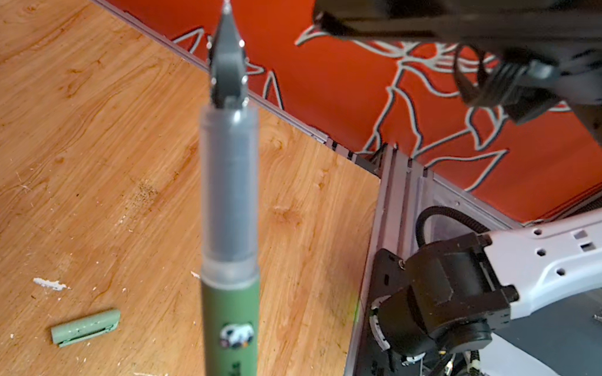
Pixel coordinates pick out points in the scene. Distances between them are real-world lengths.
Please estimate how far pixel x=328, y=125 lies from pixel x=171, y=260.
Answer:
402 mm
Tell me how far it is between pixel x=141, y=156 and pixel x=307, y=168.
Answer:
234 mm
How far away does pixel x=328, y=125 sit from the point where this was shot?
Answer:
712 mm
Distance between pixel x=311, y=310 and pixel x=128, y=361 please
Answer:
201 mm
